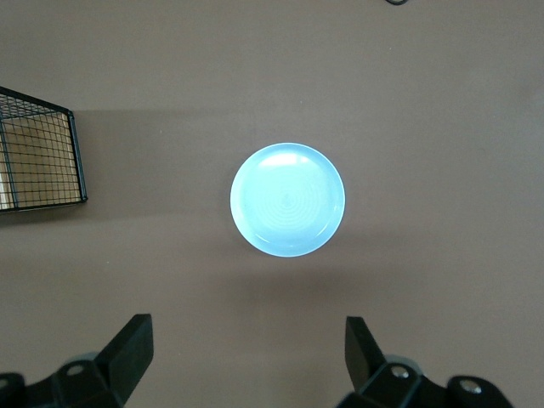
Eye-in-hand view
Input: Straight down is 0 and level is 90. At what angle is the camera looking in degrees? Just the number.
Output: 6
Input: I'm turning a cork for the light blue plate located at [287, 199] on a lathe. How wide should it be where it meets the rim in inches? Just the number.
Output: 7
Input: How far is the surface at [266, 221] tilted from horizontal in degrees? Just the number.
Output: 3
